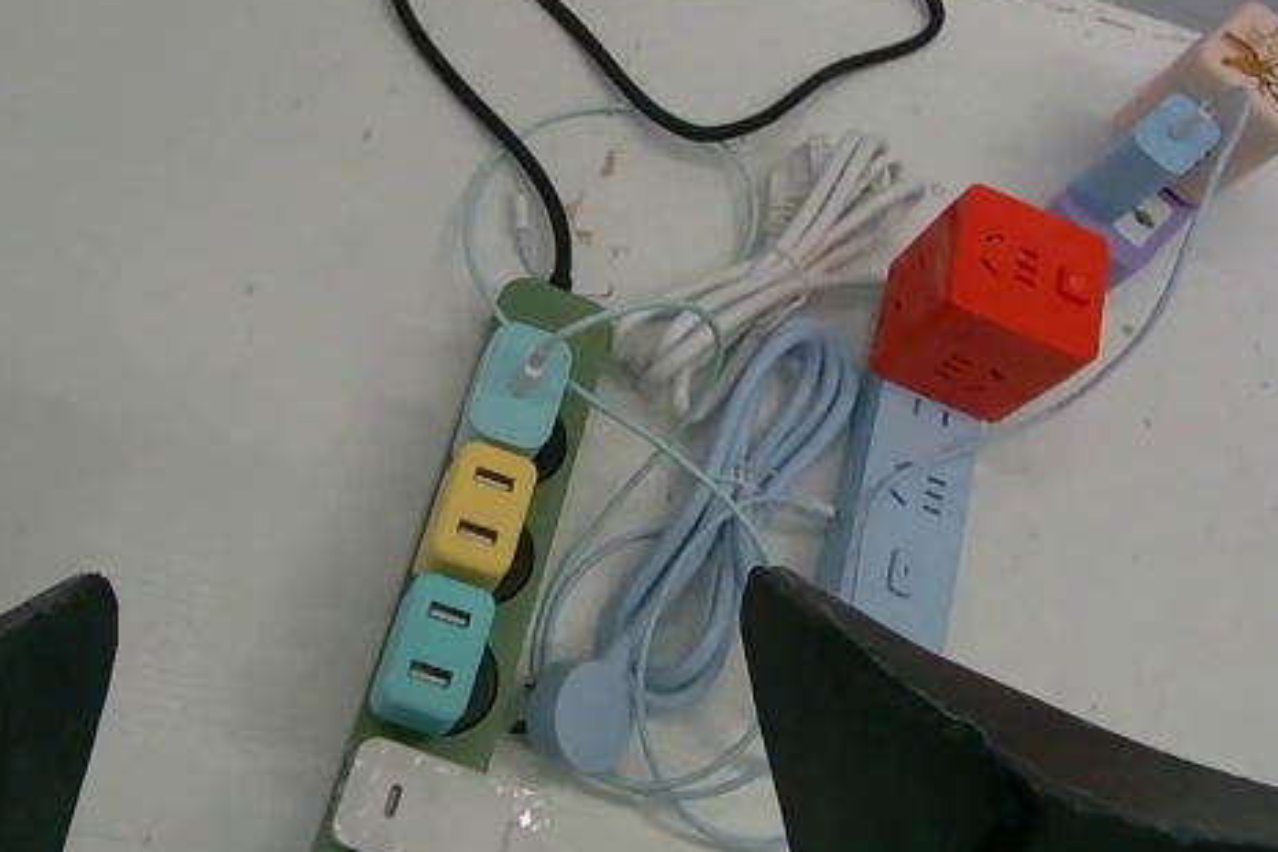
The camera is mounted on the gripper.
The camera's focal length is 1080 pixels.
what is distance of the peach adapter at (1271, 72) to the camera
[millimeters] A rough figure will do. 447 millimetres
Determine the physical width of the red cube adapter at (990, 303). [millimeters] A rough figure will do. 81 millimetres
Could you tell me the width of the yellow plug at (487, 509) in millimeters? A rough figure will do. 27 millimetres
